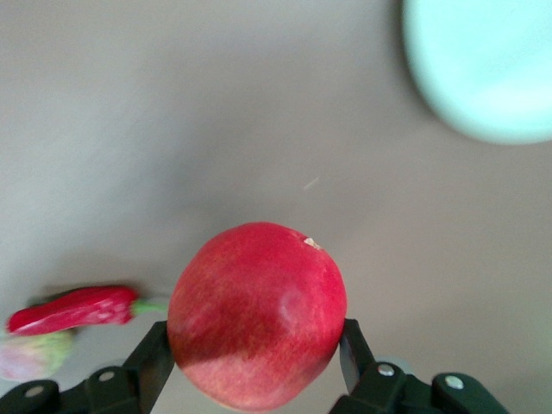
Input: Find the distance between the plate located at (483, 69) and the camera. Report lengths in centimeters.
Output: approx. 25.8 cm
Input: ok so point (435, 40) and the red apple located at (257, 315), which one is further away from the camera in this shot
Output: point (435, 40)
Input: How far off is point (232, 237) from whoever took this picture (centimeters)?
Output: approx. 13.7 cm
